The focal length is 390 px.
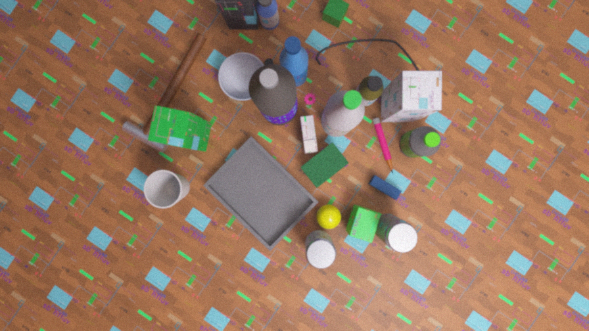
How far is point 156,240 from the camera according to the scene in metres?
0.96

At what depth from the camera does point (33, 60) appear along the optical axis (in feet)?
3.17

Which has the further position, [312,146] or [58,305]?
[58,305]

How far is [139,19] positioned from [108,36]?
0.285 feet

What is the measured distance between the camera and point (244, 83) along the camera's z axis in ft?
3.12

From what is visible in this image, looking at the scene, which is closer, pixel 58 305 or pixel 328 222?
pixel 328 222

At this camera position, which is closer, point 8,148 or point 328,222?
point 328,222

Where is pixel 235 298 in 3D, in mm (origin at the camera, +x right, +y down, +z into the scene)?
(-143, 323, 952)

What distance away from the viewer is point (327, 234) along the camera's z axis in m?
0.91

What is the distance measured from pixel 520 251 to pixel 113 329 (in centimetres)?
100.2

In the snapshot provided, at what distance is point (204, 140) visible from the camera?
0.92 meters

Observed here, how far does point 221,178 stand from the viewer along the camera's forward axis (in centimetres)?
95.2

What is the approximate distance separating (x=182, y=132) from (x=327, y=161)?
1.090 feet

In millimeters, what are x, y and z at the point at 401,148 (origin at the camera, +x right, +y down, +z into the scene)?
(254, -40, 927)

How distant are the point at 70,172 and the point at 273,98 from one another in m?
0.60

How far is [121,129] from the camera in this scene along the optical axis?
96.1 cm

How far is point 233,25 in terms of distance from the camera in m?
0.93
